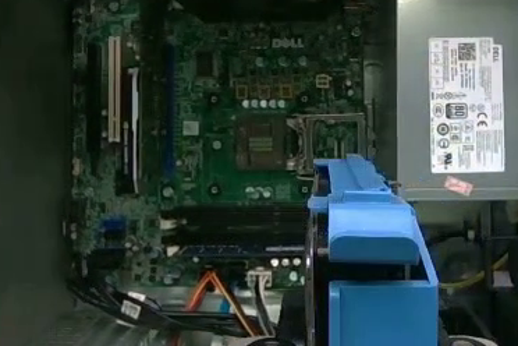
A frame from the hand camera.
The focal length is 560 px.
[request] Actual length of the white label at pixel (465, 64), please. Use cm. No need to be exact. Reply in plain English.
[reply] My estimate is 8 centimetres.
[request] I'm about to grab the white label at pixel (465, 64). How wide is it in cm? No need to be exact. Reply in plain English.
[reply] 4 centimetres wide.
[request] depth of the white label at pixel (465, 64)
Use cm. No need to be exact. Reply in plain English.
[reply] About 32 centimetres from the camera.
